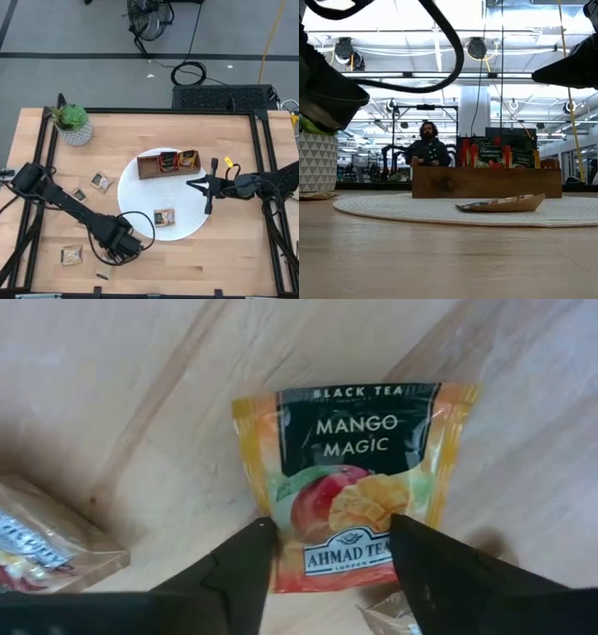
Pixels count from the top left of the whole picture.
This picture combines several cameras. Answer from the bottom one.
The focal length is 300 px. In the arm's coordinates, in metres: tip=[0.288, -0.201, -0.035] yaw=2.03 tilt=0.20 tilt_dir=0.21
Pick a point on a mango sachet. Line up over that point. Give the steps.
Mango sachet: pixel (355, 481)
Going straight down, the gripper lands at: (329, 522)
Offset right in the image ≈ 0.007 m
Offset up in the image ≈ 0.024 m
Image right, in the arm's axes = (cos(yaw), sin(yaw)) = (cos(2.03), sin(2.03)) = (-0.443, 0.896)
Image up, in the arm's axes = (-sin(yaw), cos(yaw)) = (-0.896, -0.443)
Move = offset right · image right + offset up · image up = 0.007 · (-0.443, 0.896) + 0.024 · (-0.896, -0.443) = (-0.025, -0.004) m
New position = tip + move = (0.288, -0.201) + (-0.025, -0.004) = (0.263, -0.205) m
Length of the move = √((-0.025)² + (-0.004)²) = 0.025 m
Lined up before the move (within 0.02 m)? 0.025 ≥ 0.02, so no
